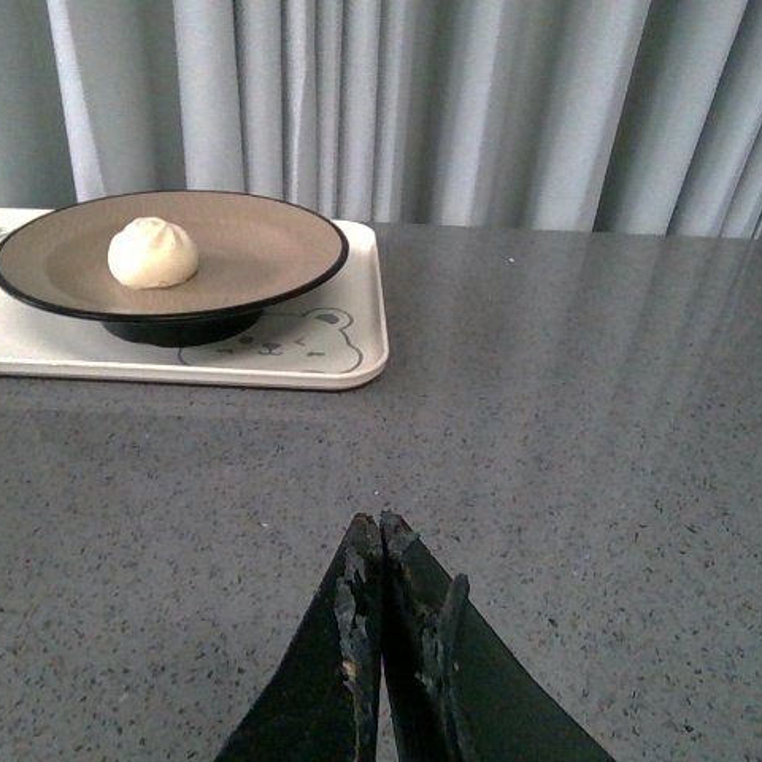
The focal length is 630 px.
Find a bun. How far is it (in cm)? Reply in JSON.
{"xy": [151, 253], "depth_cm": 40.6}
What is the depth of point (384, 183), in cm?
62.1
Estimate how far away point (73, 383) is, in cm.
36.8
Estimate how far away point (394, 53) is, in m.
0.542
